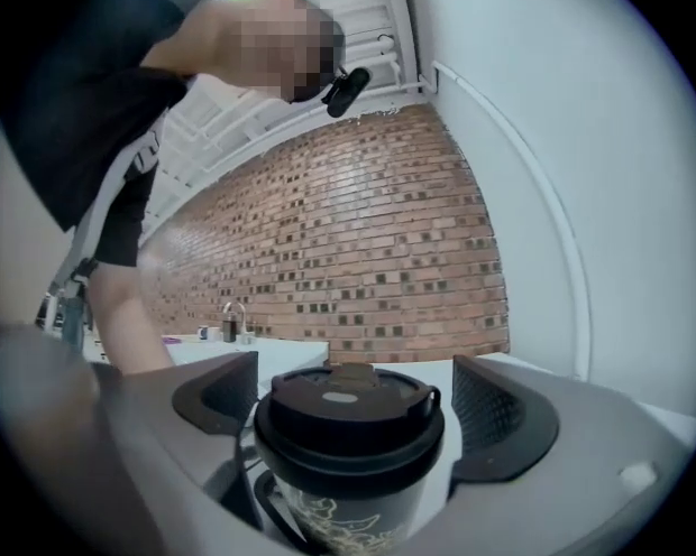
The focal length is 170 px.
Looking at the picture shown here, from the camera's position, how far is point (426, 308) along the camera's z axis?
0.69 metres

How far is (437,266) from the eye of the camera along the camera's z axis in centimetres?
70.6

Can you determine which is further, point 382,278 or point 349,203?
point 349,203

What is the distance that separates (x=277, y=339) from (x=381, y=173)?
1.11m

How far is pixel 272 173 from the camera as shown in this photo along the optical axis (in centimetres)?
117.6

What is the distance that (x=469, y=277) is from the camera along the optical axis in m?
0.65

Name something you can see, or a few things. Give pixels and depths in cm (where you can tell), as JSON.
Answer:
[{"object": "black lid", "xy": [348, 424]}, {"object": "brick wall", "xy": [357, 251], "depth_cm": 83.2}]

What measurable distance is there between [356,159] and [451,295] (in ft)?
3.16

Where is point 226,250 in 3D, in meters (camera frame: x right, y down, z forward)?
(-0.958, -0.211, 1.163)

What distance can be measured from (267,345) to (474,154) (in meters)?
1.47

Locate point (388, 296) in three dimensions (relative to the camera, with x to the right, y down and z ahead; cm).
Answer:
(18.4, 8.4, 75.0)

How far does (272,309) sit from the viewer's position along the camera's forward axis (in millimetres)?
927

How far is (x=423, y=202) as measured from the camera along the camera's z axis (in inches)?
30.42

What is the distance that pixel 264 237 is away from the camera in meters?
1.05

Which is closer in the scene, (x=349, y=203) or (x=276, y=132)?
(x=349, y=203)

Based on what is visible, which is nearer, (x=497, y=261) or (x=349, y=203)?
(x=497, y=261)

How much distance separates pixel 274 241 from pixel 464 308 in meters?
1.10

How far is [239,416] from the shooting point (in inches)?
2.69
